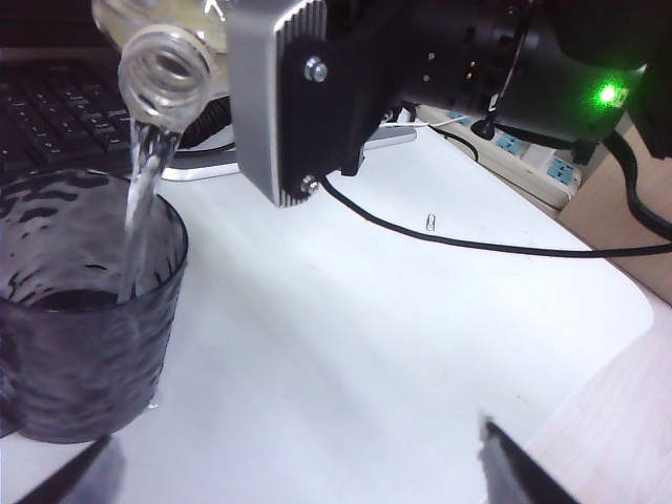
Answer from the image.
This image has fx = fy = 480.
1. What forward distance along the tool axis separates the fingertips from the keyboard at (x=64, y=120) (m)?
It's 0.26 m.
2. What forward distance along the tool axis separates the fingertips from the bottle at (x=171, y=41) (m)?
It's 0.09 m.
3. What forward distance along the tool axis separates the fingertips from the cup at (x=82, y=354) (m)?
It's 0.07 m.
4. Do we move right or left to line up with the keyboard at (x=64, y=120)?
I'd say left.
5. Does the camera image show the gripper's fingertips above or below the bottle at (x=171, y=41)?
The gripper's fingertips appear below the bottle at (x=171, y=41) in the camera image.
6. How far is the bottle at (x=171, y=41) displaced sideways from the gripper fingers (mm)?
44 mm to the left, roughly.
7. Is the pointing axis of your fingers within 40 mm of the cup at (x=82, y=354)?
No.
